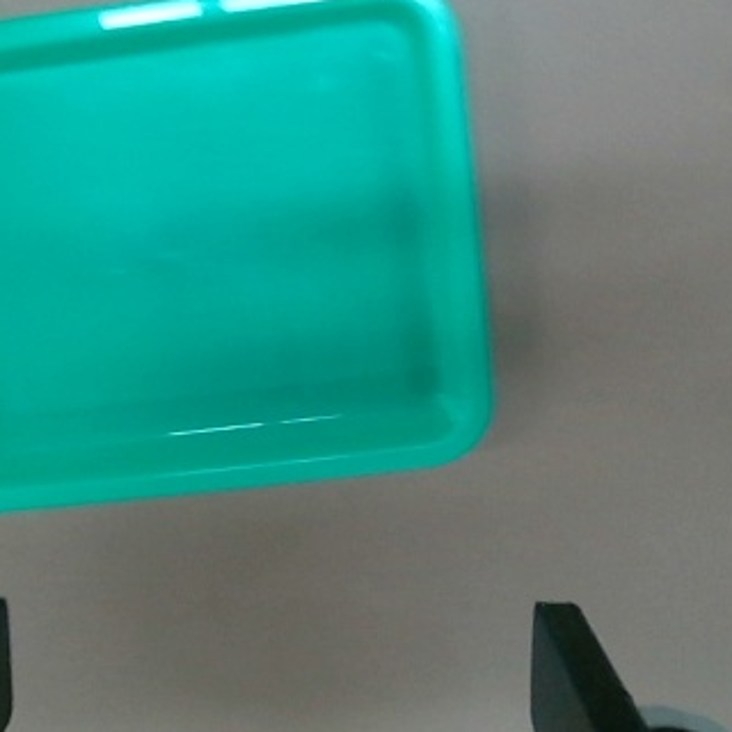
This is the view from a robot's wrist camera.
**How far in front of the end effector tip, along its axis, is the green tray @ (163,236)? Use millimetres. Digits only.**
335

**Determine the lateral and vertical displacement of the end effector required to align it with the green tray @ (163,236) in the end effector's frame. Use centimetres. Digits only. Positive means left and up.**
(8.3, 6.1)

